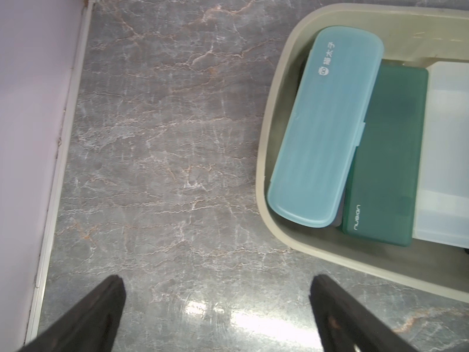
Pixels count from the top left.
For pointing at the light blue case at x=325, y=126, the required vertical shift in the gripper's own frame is up.
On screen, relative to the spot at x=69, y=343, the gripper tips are higher.
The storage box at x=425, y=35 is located 33.1 cm from the end effector's fingertips.
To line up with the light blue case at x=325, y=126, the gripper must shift right.
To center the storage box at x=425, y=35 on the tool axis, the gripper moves 23.7 cm right and 11.7 cm up.
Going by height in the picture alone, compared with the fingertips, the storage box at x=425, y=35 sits higher.
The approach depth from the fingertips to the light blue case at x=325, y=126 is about 15.7 cm.
